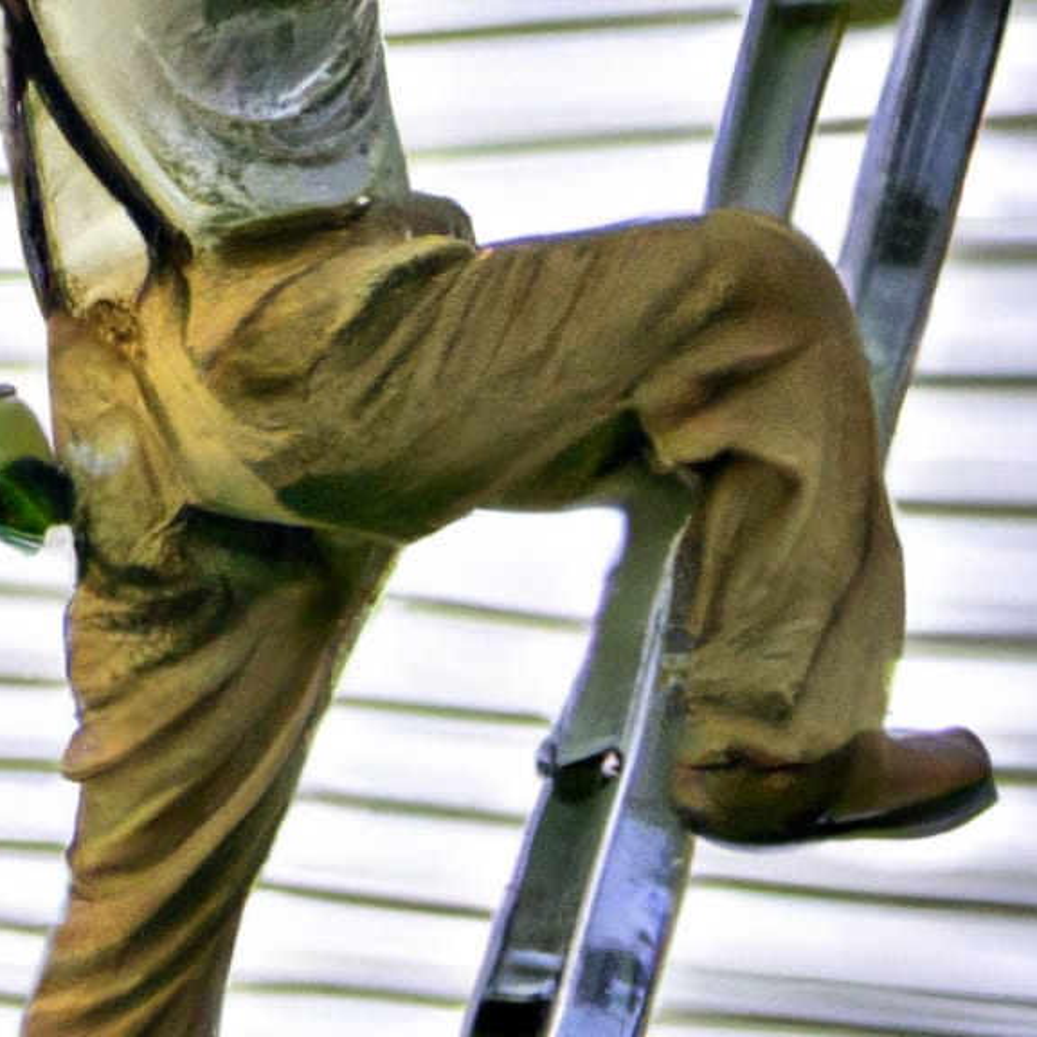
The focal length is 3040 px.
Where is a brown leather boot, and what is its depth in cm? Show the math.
Location: (843, 791)
Opposite edges: (677, 809), (987, 775)
Apparent size = √((987 - 677)² + (809 - 775)²) = 312 px
True size ≈ 27.0 cm
Depth = focal length × true size / apparent size = 3040 × 27.0 / 312 = 263.1 cm
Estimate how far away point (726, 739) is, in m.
2.610
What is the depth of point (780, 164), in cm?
309.2
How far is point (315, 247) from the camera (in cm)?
282.9
